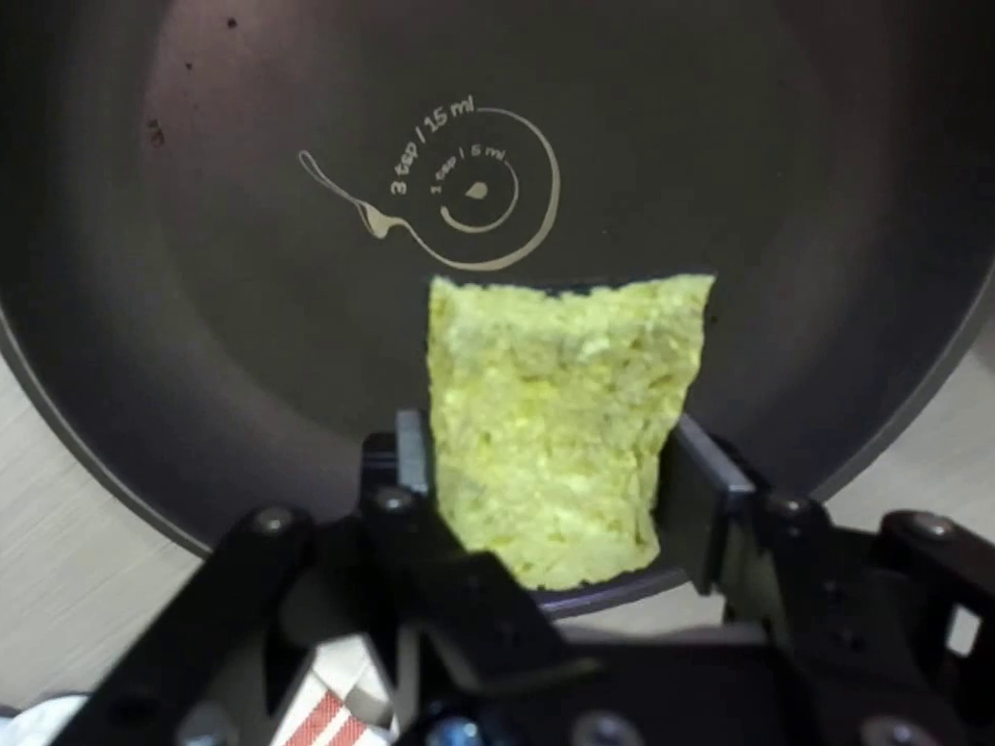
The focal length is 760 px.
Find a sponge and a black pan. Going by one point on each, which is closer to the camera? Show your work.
Sponge: at (563, 370), depth ≈ 14.2 cm
Black pan: at (230, 162), depth ≈ 26.5 cm
Comparison: 14.2 < 26.5
Closer to the camera: sponge
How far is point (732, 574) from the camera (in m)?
0.13
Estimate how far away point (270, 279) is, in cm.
28.5
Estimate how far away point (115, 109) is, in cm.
25.5
